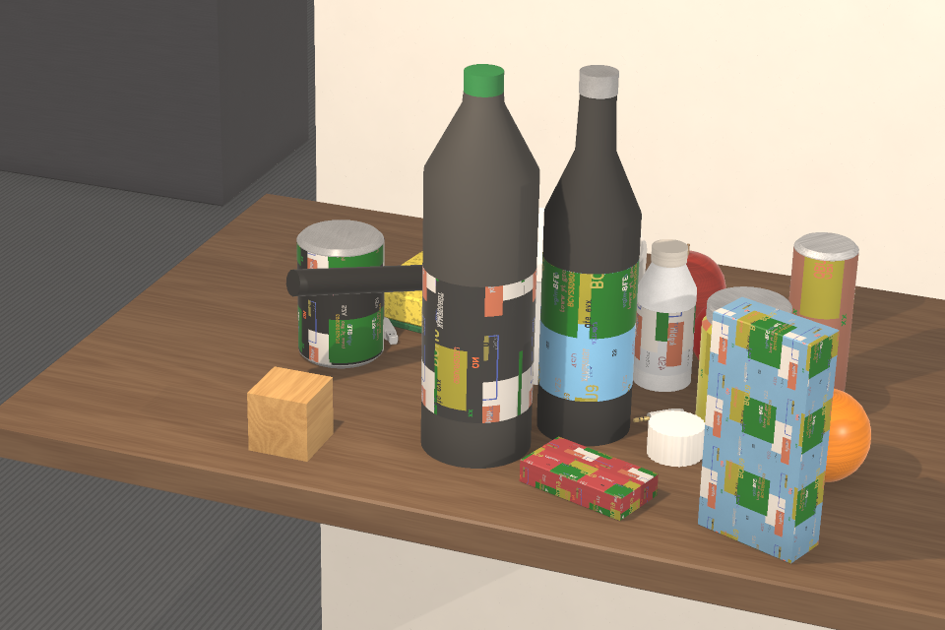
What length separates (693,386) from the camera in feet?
5.977

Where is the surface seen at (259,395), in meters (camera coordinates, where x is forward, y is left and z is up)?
(1.680, 0.166, -0.062)

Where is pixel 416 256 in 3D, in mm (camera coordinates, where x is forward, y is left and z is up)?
(1981, 51, 54)

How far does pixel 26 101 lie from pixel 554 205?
312.8 centimetres

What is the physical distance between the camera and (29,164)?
15.281ft

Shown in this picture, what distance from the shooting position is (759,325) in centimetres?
151.7

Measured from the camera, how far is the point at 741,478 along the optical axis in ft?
5.145

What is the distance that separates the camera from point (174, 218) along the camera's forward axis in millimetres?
4468

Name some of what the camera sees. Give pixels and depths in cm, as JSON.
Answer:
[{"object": "cube", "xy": [289, 413], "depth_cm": 167.7}, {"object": "can", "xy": [341, 316], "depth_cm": 181.5}]

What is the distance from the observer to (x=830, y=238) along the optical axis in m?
1.773

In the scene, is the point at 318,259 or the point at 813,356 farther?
the point at 318,259

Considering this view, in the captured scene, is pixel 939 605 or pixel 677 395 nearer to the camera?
pixel 939 605

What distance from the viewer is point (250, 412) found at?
5.542 ft

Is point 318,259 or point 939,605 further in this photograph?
point 318,259

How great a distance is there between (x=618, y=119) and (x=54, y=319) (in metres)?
2.037

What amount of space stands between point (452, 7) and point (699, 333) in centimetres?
56.1

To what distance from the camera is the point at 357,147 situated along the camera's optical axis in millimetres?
2322

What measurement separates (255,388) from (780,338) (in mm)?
429
